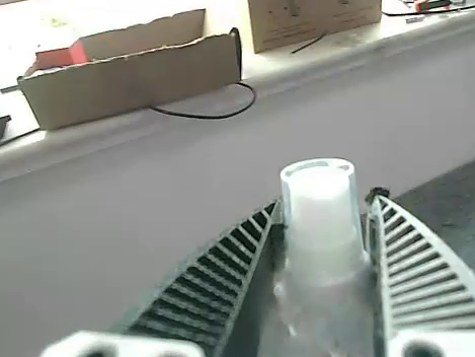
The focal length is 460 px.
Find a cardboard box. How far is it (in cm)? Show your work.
Location: (159, 62)
Opposite edges: (25, 94), (235, 43)
Span in pixels = sqrt((235 - 25)^2 + (94 - 43)^2) = 216 px
Real span ≈ 17.5 cm
Depth = focal length * real span / span in pixels = 460 * 17.5 / 216 = 37.3 cm
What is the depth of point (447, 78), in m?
0.65
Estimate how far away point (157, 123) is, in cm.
43.0
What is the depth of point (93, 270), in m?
0.48
